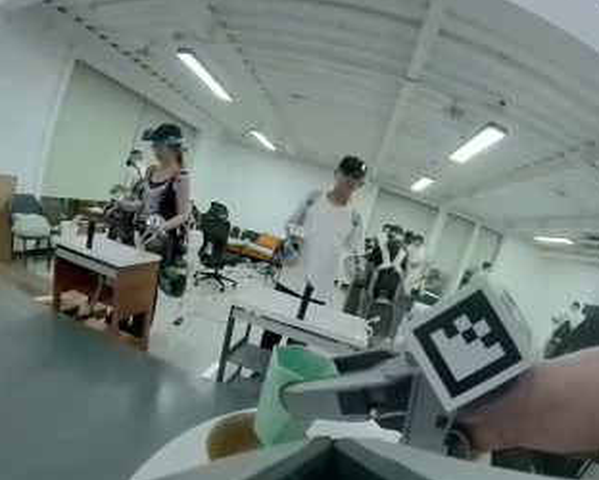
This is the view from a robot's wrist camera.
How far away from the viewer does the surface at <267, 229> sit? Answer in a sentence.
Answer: Looking through the camera, the surface at <267, 229> is about 570 centimeters away.
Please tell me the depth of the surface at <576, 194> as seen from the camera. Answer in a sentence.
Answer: From the look of it, the surface at <576, 194> is 299 centimeters from the camera.
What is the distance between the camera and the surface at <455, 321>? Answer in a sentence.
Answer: The picture puts the surface at <455, 321> at a depth of 16 centimeters.
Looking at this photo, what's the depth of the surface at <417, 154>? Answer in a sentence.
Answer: From the lens, the surface at <417, 154> is about 456 centimeters away.
